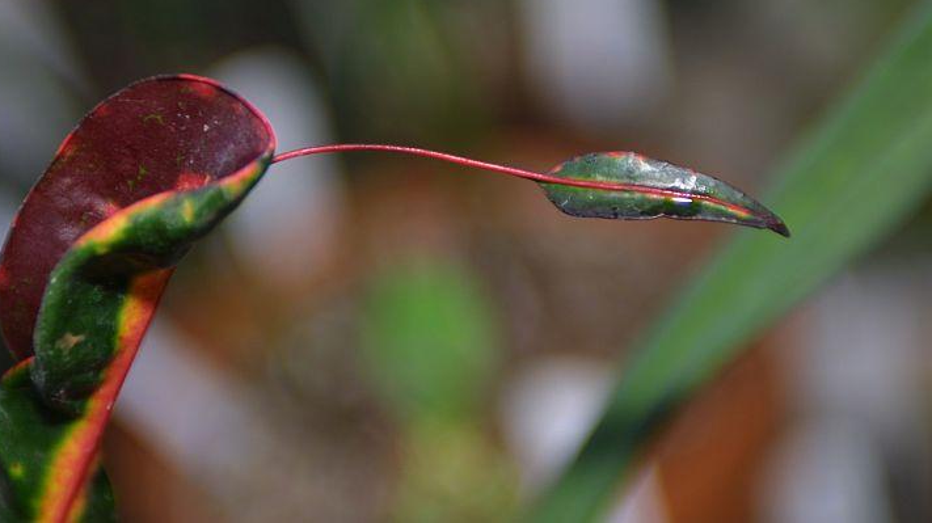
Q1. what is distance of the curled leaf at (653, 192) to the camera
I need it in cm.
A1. About 22.9 cm.

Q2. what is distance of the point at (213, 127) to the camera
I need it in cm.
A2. About 22.9 cm.

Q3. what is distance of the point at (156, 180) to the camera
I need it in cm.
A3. About 23.5 cm.

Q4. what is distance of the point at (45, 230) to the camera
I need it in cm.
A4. About 23.6 cm.

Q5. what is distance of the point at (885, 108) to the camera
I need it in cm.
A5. About 29.0 cm.

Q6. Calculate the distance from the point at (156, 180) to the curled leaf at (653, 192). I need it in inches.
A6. Best guess: 2.8 in.

